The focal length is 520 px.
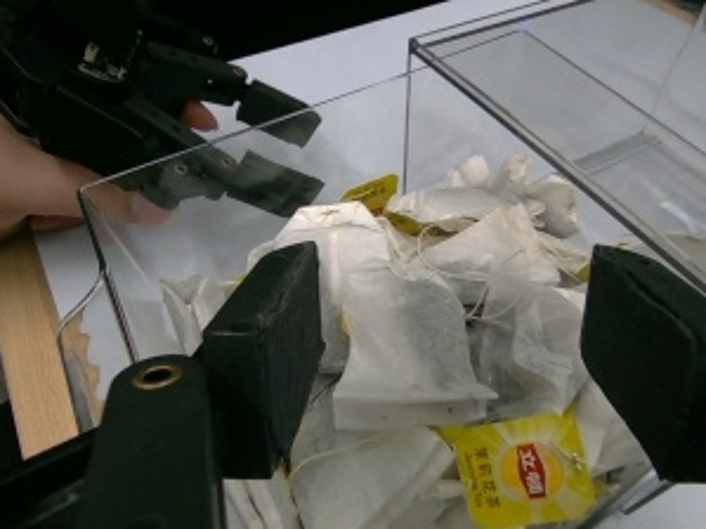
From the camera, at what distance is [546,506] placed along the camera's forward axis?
12.9 cm

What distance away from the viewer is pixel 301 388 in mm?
88

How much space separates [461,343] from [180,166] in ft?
0.332

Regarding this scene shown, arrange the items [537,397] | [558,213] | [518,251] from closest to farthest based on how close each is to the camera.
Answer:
[537,397] → [518,251] → [558,213]

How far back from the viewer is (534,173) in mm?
203

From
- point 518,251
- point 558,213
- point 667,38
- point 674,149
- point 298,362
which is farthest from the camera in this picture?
point 674,149

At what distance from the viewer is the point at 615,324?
0.281 ft

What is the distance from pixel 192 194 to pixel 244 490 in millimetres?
94

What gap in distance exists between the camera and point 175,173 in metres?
0.166

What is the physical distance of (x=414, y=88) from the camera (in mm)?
181

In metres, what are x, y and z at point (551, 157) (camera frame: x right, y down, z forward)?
(0.055, -0.030, 0.136)

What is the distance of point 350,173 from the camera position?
0.199 m

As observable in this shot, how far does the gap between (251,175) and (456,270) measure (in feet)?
0.254

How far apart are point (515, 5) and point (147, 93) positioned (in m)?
0.320

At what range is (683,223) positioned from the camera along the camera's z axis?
25.8cm

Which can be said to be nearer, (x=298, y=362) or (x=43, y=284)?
(x=298, y=362)

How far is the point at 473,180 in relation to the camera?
0.214 m

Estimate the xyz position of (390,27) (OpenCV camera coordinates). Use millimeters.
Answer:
(30, -186, 401)

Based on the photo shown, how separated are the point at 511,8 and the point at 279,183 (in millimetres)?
336

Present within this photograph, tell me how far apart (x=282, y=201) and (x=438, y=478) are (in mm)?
113

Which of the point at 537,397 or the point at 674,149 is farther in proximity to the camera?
the point at 674,149

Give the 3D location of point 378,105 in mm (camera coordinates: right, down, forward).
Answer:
(10, -56, 181)

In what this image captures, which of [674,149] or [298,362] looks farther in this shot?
[674,149]
